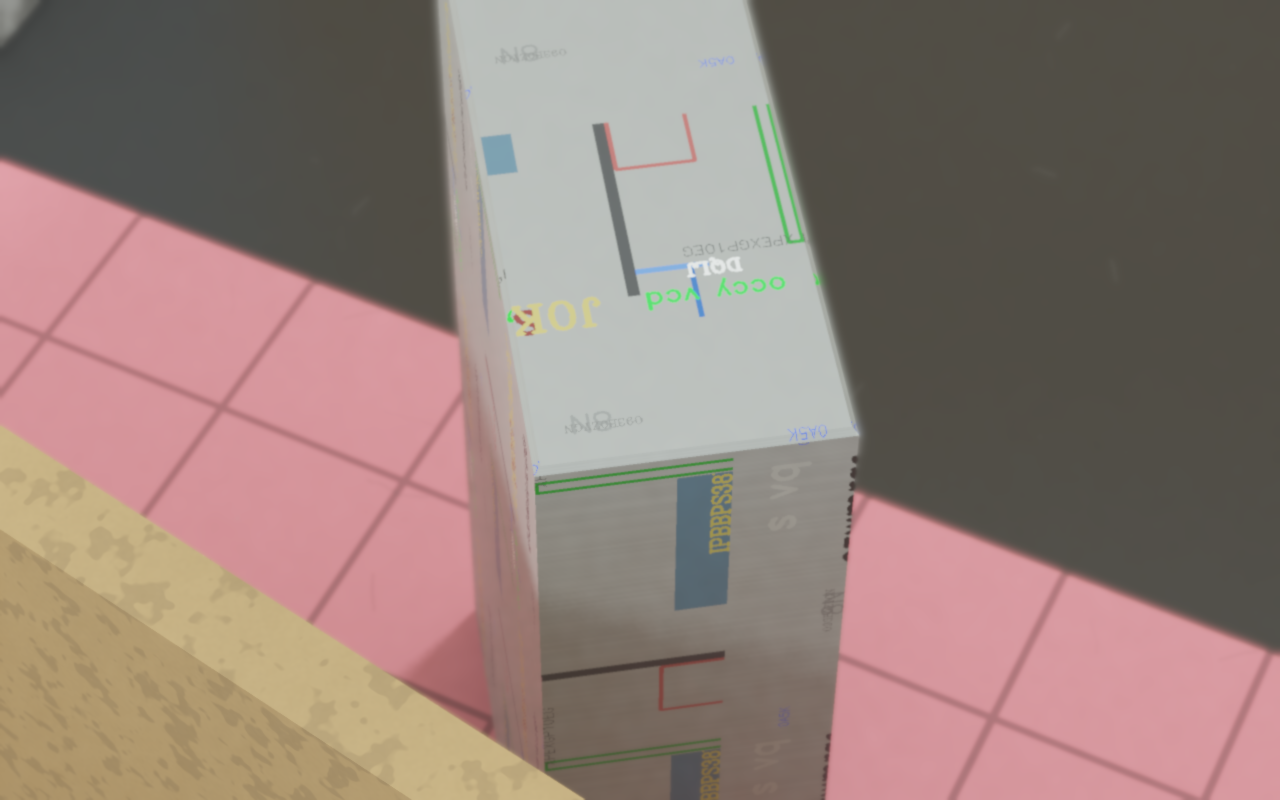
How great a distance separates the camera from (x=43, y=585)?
0.360 m

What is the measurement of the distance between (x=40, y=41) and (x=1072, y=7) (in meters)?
0.563

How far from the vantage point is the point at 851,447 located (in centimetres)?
37.5

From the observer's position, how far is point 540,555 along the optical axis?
0.382 m

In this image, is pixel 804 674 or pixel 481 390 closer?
pixel 804 674

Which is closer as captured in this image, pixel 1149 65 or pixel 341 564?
pixel 341 564

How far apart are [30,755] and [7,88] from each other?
4.539ft

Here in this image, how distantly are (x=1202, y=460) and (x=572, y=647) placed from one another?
4.019ft

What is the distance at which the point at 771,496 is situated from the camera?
0.380m

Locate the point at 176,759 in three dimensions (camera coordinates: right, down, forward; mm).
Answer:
(-53, 41, 370)

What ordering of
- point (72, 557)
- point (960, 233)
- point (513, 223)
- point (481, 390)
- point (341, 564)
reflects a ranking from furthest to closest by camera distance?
point (960, 233), point (341, 564), point (481, 390), point (513, 223), point (72, 557)

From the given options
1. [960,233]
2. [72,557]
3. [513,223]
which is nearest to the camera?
[72,557]

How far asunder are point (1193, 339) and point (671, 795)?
1.242 meters

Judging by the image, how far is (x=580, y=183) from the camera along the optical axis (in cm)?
39.6

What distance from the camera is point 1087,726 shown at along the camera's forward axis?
21.38 inches

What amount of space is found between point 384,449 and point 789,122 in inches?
45.96

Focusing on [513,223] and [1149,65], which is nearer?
[513,223]

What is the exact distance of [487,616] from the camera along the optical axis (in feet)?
1.696

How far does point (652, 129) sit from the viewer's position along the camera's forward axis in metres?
0.402

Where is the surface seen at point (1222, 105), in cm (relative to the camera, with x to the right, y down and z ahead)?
(31.1, -15.7, 173.8)

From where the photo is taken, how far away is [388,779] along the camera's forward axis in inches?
13.30

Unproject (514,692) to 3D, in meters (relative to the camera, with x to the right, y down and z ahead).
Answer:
(-0.018, 0.042, 0.466)
